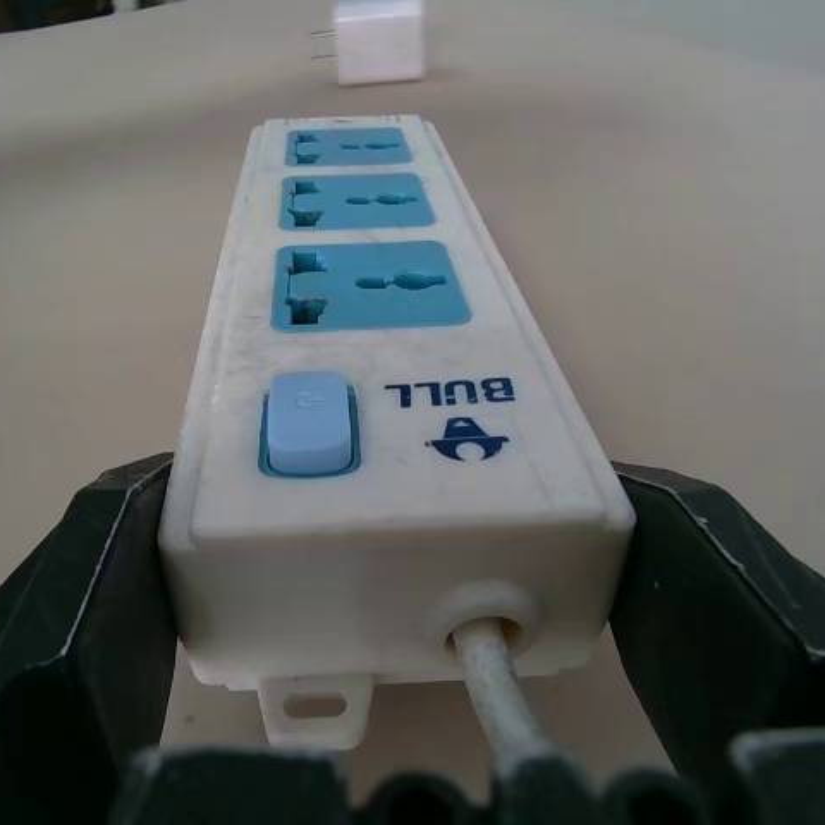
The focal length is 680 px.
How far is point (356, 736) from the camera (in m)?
0.098
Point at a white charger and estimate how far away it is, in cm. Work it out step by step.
Position in the image: (377, 40)
Endpoints: (334, 42), (423, 42)
Span in pixels = 423 - 334 = 89 px
True span ≈ 4.5 cm
Distance = focal length × true span / span in pixels = 680 × 4.5 / 89 = 34.4 cm
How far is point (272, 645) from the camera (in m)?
0.084
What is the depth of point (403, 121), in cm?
20.1
